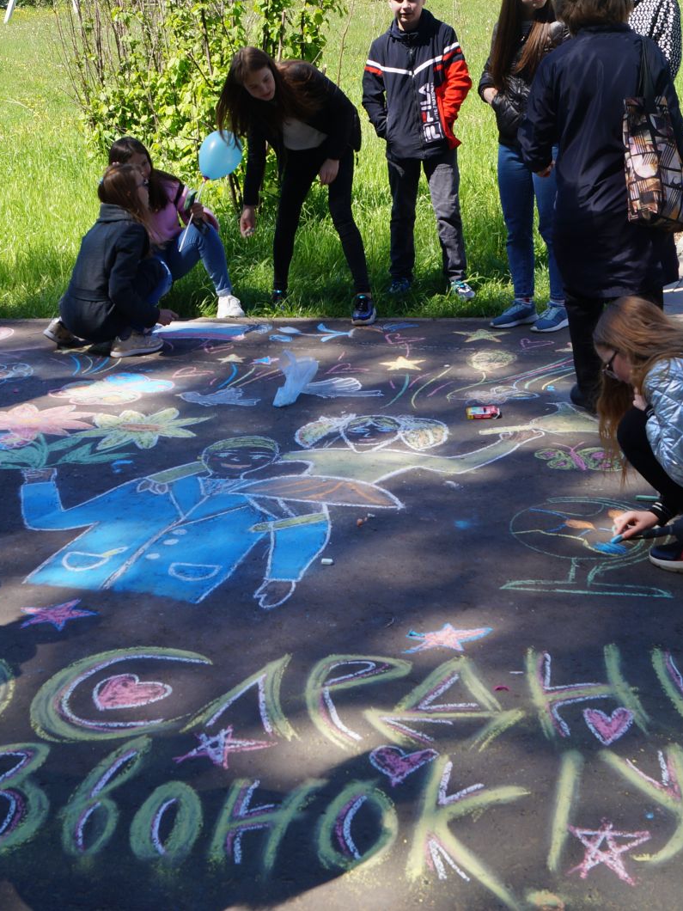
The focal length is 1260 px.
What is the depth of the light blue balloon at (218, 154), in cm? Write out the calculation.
Endpoints: (220, 129), (220, 179)
Real size ≈ 28.3 cm
Apparent size = 179 - 129 = 50 px
Depth = focal length * real size / apparent size = 1260 * 28.3 / 50 = 713.2 cm
